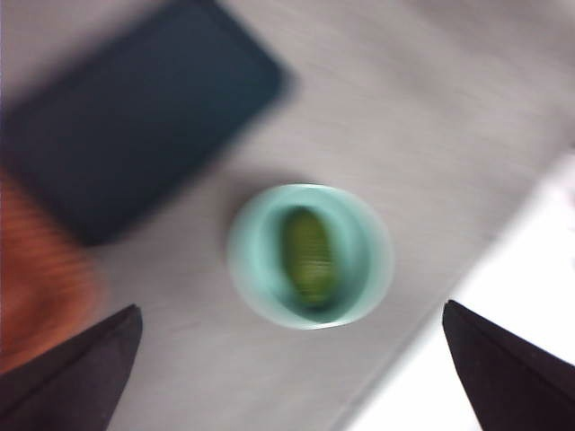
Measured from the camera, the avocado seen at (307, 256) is thirty-five centimetres away.
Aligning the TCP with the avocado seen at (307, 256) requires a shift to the right.
